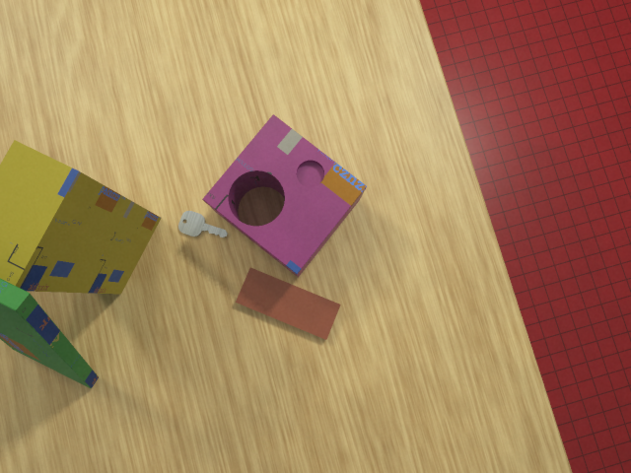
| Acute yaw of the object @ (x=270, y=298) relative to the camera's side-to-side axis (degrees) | 22 |
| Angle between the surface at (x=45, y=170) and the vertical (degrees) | 90 |
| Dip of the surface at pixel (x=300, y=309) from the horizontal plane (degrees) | 0 |
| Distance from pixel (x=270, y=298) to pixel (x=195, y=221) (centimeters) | 10 |
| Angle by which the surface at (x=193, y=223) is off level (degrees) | 0 |
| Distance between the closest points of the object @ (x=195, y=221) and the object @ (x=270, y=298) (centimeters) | 4 |
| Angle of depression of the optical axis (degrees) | 83 |
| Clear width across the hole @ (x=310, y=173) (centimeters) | 2 |
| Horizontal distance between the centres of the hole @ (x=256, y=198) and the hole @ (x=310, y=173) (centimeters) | 5 |
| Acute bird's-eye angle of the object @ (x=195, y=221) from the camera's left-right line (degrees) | 18 |
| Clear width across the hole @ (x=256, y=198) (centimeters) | 5 |
